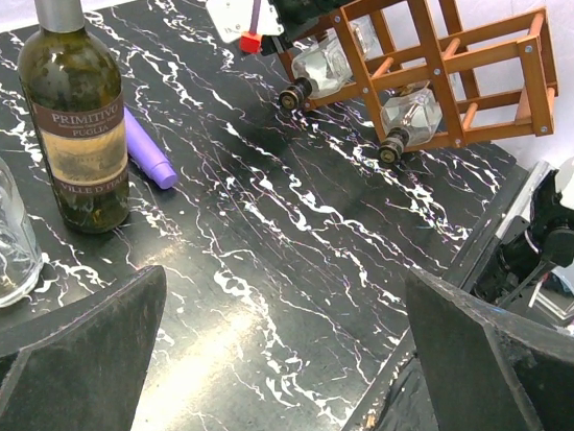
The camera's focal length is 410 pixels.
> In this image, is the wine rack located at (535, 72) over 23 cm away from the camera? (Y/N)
Y
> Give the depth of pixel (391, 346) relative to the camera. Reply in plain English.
45.3 cm, roughly.
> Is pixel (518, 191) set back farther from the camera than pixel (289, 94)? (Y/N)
Y
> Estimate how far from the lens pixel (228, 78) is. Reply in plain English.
About 67.4 cm from the camera.
